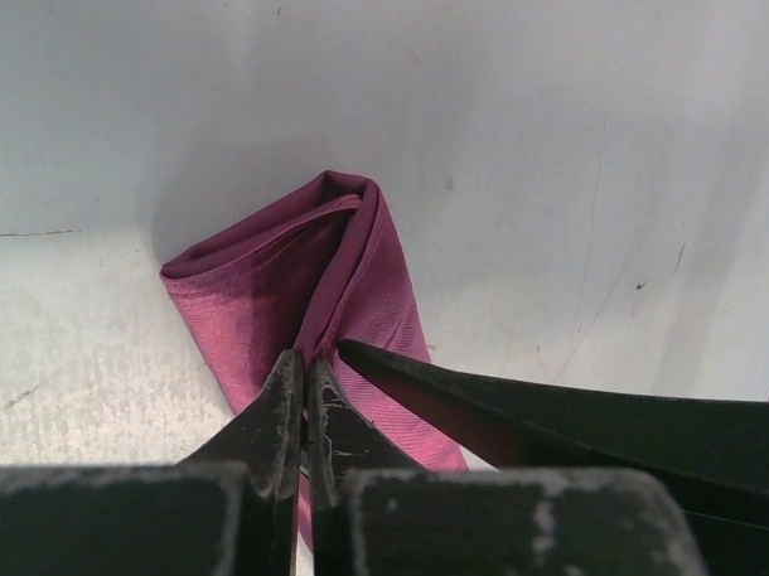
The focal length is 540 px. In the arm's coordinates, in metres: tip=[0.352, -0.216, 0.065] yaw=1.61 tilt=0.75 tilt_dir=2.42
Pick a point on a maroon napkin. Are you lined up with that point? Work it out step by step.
Maroon napkin: pixel (294, 282)
Where the gripper would land if lowered straight down: (243, 321)
Offset right in the image ≈ 0.018 m
Offset up in the image ≈ 0.010 m
Image right, in the arm's axes = (cos(yaw), sin(yaw)) = (cos(1.61), sin(1.61)) = (-0.039, 0.999)
Image up, in the arm's axes = (-sin(yaw), cos(yaw)) = (-0.999, -0.039)
Move = offset right × image right + offset up × image up = 0.018 × (-0.039, 0.999) + 0.010 × (-0.999, -0.039) = (-0.011, 0.018) m
New position = tip + move = (0.352, -0.216) + (-0.011, 0.018) = (0.341, -0.198) m
Distance to move = √((-0.011)² + 0.018²) = 0.021 m
Lined up (within 0.02 m)? 0.021 ≥ 0.02, so no
